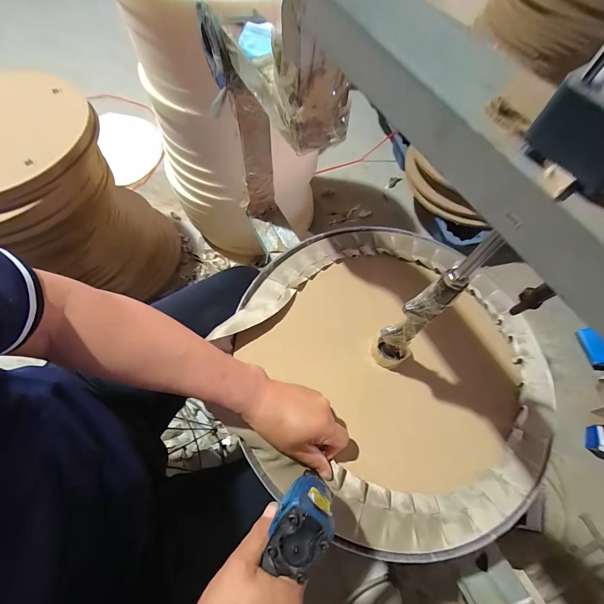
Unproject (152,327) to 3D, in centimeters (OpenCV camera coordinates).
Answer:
(-16.0, 2.7, 32.7)

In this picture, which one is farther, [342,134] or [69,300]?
[342,134]

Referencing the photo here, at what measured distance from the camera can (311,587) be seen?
79.5 cm

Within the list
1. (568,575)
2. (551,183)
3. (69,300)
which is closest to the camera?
(551,183)

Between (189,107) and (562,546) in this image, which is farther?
(562,546)

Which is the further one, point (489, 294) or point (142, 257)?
point (142, 257)

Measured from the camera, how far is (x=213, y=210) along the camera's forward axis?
0.978 meters

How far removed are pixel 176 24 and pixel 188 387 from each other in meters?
0.622

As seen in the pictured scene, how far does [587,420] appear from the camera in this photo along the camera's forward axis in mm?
954

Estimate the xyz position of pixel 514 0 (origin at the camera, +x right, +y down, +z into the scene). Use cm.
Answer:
(54.8, -77.9, 79.0)

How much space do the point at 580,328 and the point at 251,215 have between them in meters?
1.229

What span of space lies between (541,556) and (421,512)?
2.627ft

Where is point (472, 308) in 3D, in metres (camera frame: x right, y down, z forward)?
(0.287, 0.011, 0.516)

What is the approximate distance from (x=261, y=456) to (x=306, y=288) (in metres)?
0.259

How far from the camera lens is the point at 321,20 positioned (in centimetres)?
24.7

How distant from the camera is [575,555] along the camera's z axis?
837mm

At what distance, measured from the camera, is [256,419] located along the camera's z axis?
0.354 metres

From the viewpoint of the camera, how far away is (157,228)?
4.096ft

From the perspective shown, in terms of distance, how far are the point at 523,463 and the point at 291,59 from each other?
0.563 meters

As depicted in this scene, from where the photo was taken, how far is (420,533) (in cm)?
37.7

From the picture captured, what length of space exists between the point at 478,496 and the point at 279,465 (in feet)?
0.847

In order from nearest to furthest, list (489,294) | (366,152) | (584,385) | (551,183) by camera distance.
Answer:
(551,183) < (489,294) < (584,385) < (366,152)

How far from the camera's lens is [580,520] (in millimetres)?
871
